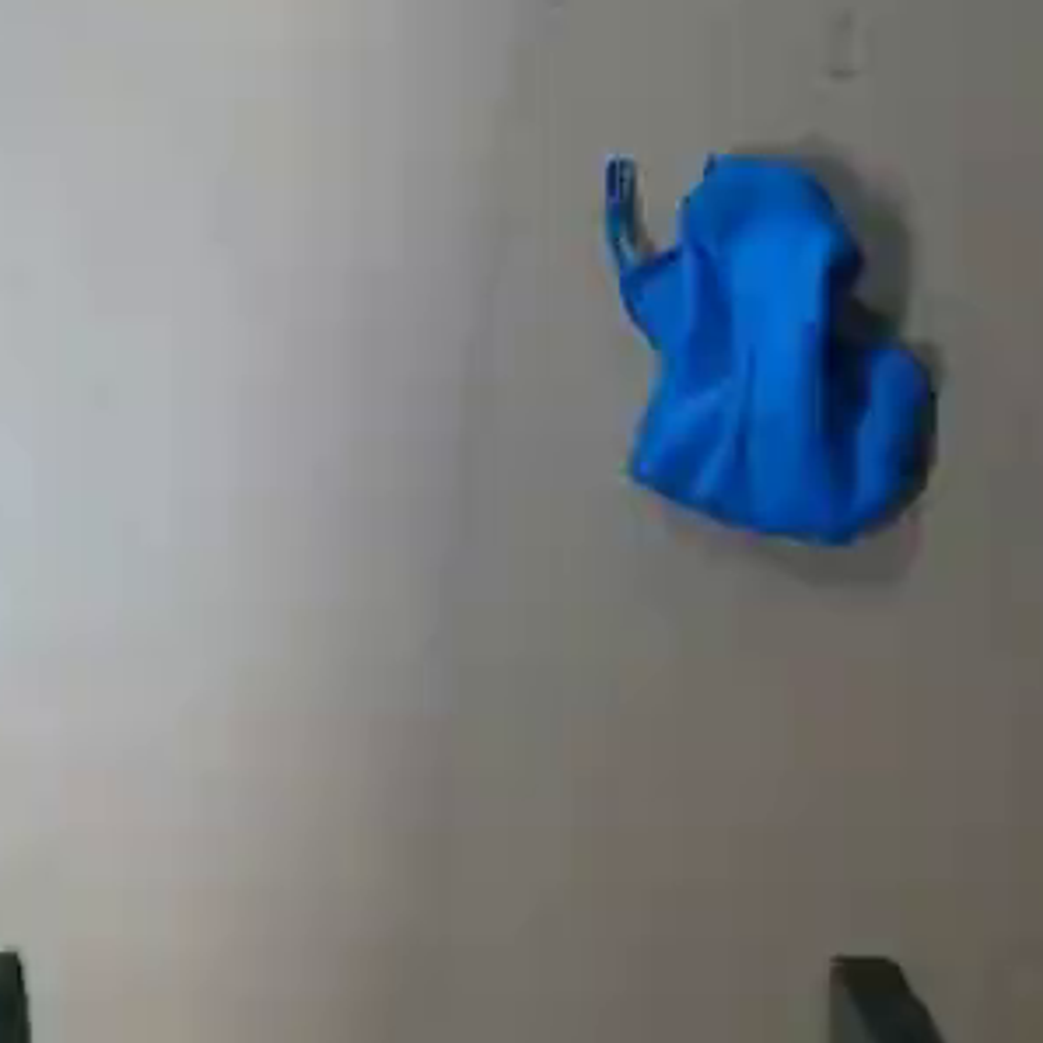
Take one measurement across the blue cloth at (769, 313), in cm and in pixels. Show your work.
Physical size ≈ 15.4 cm
Edge pixels: (754, 159), (793, 538)
Size in pixels = sqrt((793 - 754)^2 + (538 - 159)^2) = 381 px
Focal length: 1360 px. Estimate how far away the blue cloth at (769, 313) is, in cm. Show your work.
Depth = focal length * physical size / size in pixels = 1360 * 15.4 / 381 = 55.0 cm
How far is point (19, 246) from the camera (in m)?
0.597
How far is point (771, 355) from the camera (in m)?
0.540
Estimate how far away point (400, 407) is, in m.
0.593
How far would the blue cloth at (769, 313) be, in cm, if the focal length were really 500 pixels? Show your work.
Depth = focal length * physical size / size in pixels = 500 * 15.4 / 381 = 20.2 cm
